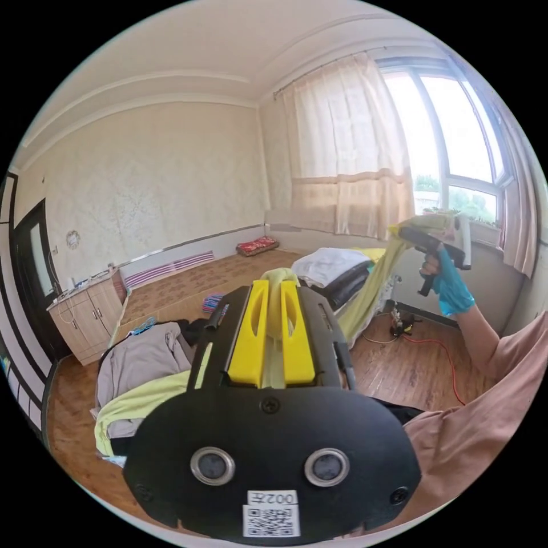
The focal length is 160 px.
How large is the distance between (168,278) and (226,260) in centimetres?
79.9

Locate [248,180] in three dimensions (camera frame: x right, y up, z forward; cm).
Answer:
(-43.3, 148.6, 218.1)

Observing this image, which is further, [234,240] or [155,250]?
[234,240]

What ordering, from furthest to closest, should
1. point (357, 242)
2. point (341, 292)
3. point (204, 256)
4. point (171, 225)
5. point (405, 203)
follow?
1. point (204, 256)
2. point (171, 225)
3. point (357, 242)
4. point (405, 203)
5. point (341, 292)

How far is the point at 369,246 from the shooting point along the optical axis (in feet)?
4.448

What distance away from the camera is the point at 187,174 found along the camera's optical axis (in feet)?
5.406

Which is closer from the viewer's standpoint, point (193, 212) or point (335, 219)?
point (335, 219)

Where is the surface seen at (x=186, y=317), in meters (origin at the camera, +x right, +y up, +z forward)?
(-0.596, -0.258, 0.952)

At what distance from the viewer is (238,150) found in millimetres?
1940

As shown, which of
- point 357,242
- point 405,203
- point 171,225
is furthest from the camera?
point 171,225

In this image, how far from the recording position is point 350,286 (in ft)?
2.226

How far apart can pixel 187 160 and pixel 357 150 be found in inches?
79.53

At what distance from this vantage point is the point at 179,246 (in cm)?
185.7

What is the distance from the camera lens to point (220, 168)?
187.3 cm

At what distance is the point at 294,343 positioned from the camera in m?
0.074

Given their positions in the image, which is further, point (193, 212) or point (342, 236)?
point (193, 212)

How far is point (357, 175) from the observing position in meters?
1.256

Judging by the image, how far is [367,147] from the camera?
106.6 centimetres

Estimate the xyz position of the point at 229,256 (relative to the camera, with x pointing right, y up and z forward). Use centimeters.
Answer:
(-67.9, 31.2, 227.7)

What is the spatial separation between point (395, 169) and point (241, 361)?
5.559 ft

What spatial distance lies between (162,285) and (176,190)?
119.0cm

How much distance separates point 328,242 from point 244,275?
38.95 inches

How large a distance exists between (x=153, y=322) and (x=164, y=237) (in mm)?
1346
